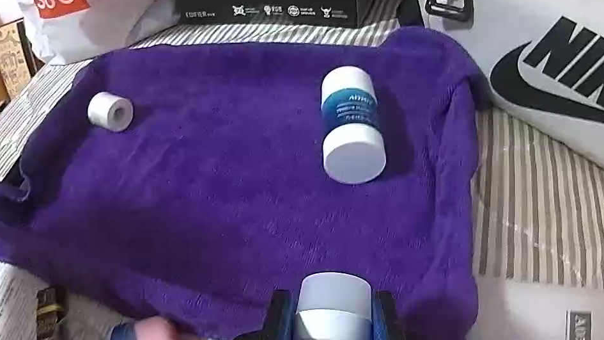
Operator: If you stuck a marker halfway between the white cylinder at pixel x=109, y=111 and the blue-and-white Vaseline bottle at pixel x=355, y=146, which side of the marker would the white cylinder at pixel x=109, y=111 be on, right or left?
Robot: left
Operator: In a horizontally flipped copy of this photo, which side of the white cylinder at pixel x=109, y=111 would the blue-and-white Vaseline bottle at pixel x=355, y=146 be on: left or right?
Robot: left
